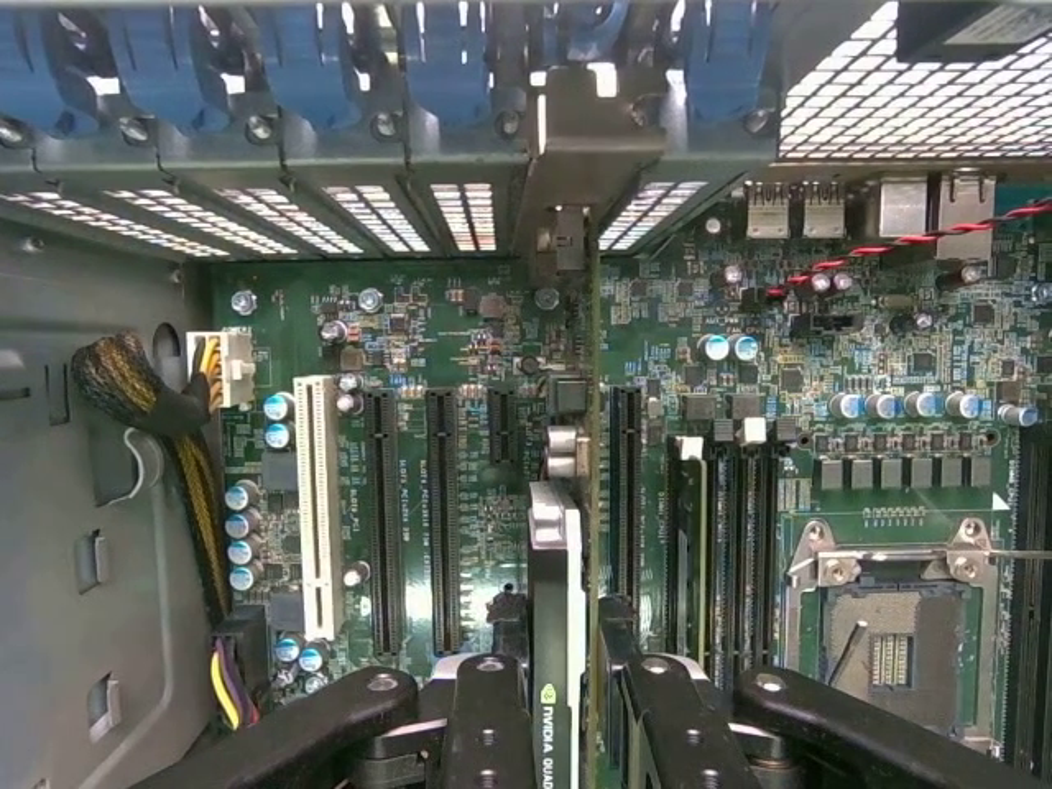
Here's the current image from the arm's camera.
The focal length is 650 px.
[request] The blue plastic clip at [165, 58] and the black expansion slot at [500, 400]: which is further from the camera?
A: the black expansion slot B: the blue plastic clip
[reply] A
